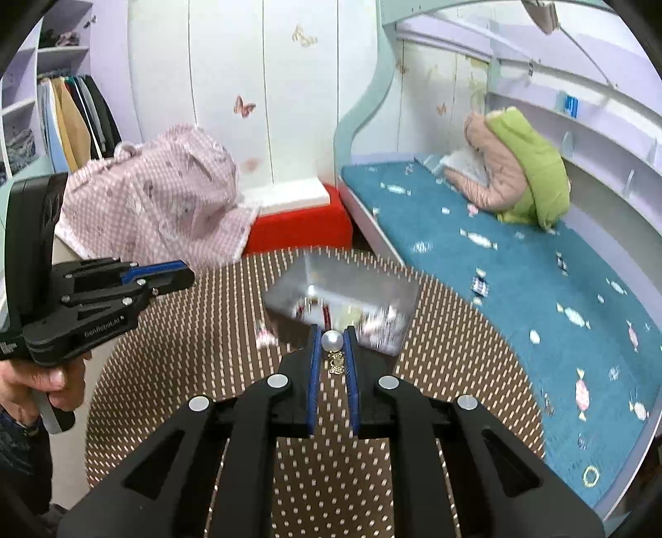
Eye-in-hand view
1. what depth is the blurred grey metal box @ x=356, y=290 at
12.4 inches
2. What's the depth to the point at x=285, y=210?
49.6 inches
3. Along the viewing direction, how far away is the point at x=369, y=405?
2.6 inches
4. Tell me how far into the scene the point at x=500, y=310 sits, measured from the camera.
25.3 inches
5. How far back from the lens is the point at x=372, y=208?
43.9 inches
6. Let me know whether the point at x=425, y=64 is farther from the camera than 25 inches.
yes
